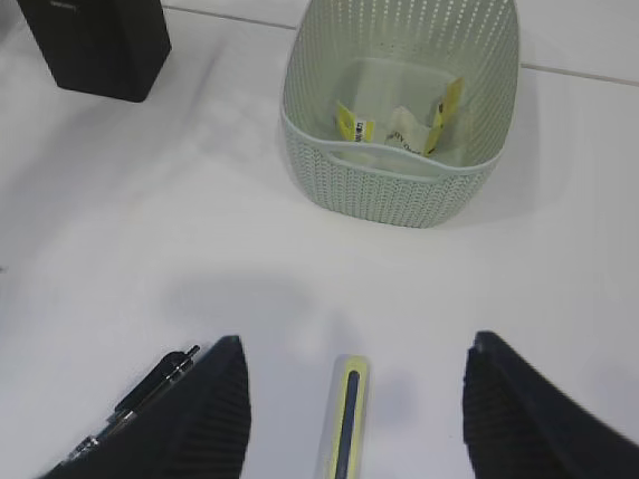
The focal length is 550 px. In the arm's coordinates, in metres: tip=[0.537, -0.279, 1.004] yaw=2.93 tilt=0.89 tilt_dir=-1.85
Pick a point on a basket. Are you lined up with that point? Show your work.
Basket: pixel (375, 49)
Where the gripper would land if lowered vertically: (319, 449)
Error right in the image ≈ 0.048 m
Error up in the image ≈ 0.342 m
Image right, in the arm's axes = (cos(yaw), sin(yaw)) = (cos(2.93), sin(2.93)) = (-0.978, 0.210)
Image up, in the arm's axes = (-sin(yaw), cos(yaw)) = (-0.210, -0.978)
Move = error right × image right + error up × image up = 0.048 × (-0.978, 0.210) + 0.342 × (-0.210, -0.978) = (-0.119, -0.324) m
Goal = tip + move = (0.537, -0.279) + (-0.119, -0.324) = (0.418, -0.603) m
Length of the move = √((-0.119)² + (-0.324)²) = 0.345 m
Lined up (within 0.02 m)? 0.345 ≥ 0.02, so no
